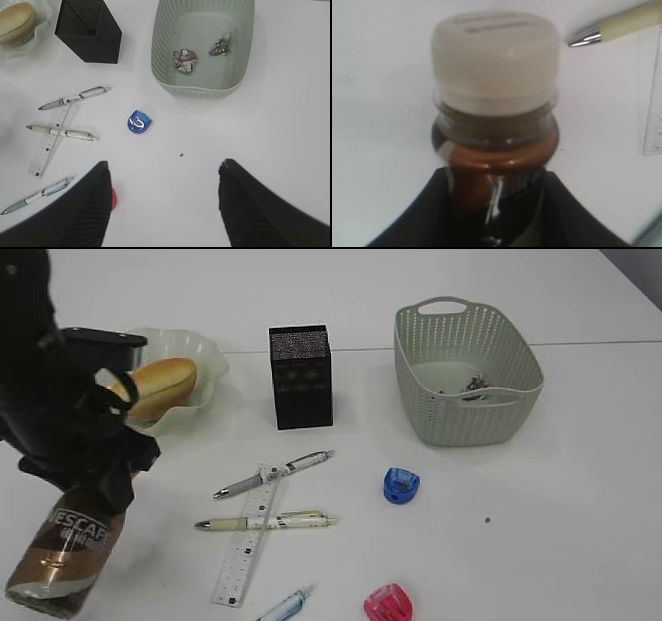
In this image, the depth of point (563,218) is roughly nine centimetres.
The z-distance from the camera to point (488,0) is seventeen centimetres.
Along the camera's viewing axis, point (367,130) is nineteen centimetres out.
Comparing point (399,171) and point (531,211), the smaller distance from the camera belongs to point (531,211).
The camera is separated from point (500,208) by nine centimetres.
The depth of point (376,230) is twenty-two centimetres.
